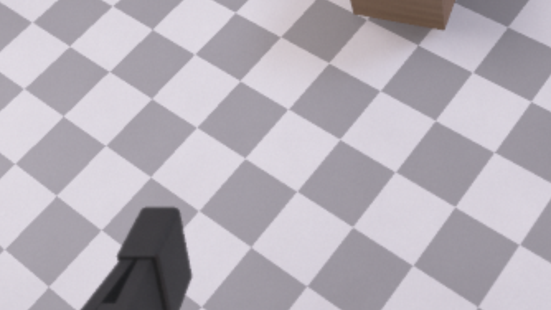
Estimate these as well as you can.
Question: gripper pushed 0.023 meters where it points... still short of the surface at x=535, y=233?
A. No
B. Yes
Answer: B.

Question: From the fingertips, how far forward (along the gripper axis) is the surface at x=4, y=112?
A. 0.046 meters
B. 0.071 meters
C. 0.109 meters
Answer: C.

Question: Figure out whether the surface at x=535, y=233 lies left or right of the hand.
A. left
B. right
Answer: B.

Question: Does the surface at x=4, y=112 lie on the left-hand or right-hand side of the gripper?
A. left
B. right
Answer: A.

